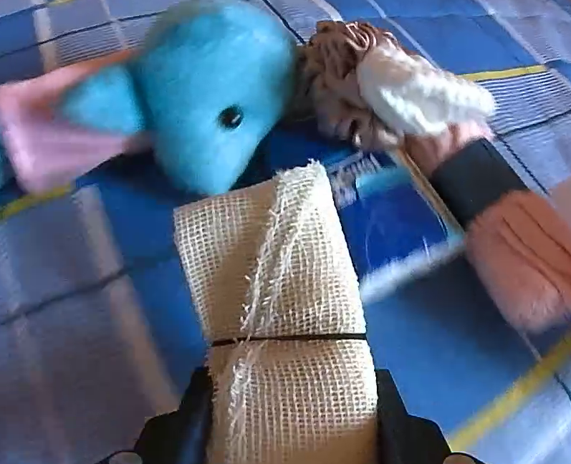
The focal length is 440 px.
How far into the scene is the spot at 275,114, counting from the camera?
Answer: about 6.1in
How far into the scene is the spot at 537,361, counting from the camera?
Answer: about 6.2in
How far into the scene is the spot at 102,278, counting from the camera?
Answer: about 5.8in
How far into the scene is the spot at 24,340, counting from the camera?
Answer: about 5.1in
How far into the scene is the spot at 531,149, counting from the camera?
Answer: about 9.3in
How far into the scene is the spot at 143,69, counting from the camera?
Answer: about 5.2in
